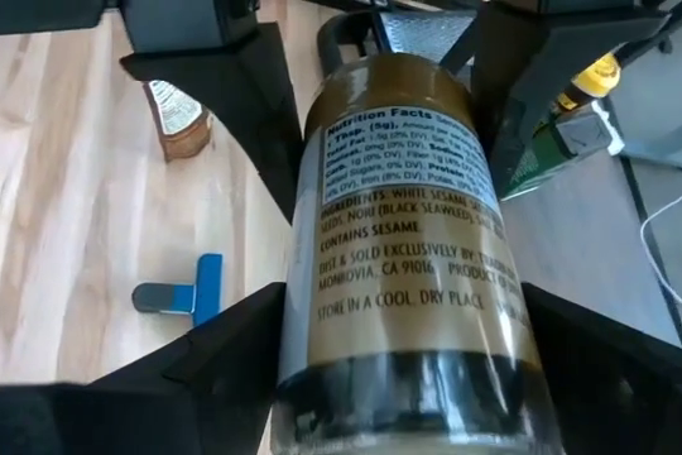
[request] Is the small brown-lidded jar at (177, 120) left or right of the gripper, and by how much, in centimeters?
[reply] Left by 16.7 centimeters.
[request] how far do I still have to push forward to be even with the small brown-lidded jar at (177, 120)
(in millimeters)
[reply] 252 millimeters.
